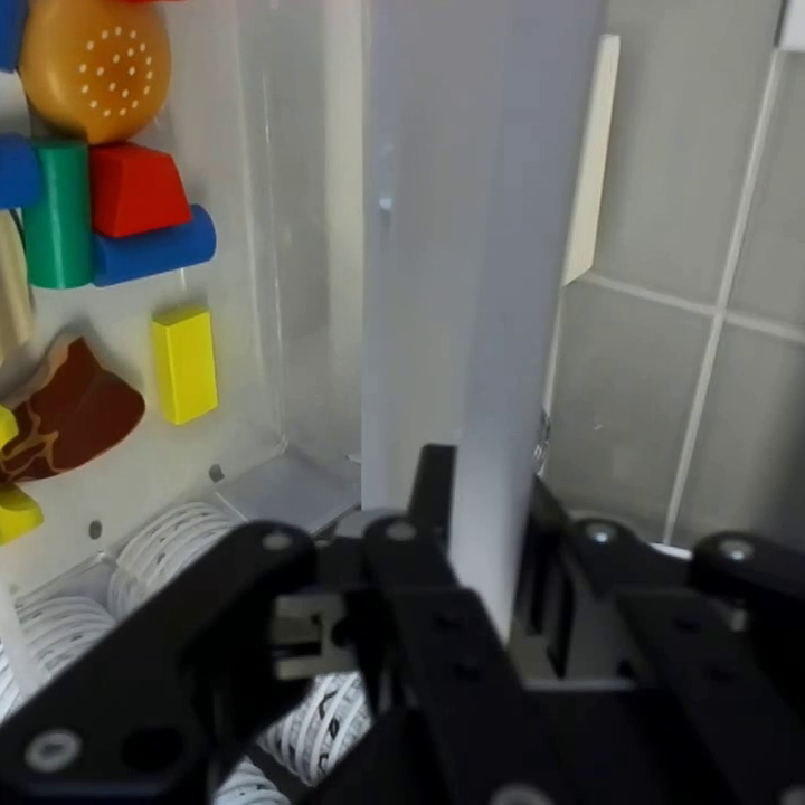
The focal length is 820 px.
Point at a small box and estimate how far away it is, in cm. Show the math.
Location: (186, 370)
Endpoints: (179, 308), (189, 419)
Size in the image = √((189 - 179)² + (419 - 308)²) = 111 px
Actual size ≈ 6.2 cm
Depth = focal length × actual size / size in the image = 820 × 6.2 / 111 = 45.8 cm
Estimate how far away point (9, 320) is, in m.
0.365
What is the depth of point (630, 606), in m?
0.102
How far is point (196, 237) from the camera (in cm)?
39.7
